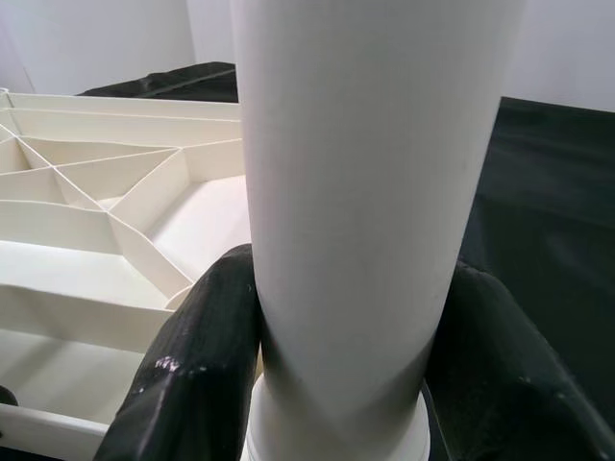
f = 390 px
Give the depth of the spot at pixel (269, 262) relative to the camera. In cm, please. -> Maybe 6.2 cm.
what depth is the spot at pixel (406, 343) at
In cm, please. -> About 6.4 cm.
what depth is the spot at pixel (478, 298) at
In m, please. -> It's about 0.066 m away.
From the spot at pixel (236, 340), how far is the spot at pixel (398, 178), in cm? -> Looks like 3.5 cm.
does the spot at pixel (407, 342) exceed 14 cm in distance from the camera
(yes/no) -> no
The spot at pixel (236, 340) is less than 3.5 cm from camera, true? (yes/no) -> no
